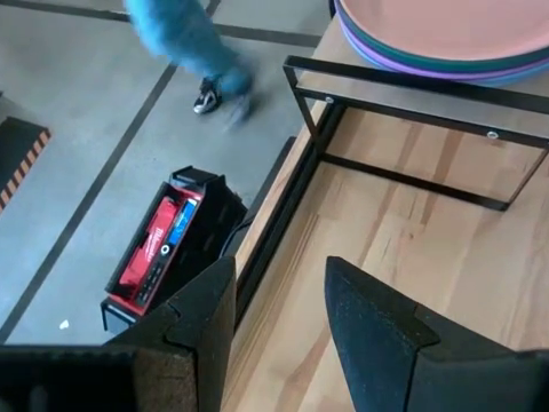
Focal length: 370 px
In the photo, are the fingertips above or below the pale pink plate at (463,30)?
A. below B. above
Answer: A
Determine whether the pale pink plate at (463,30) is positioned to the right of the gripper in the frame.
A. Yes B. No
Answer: A
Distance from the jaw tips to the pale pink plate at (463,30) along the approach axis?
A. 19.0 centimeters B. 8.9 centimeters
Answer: A
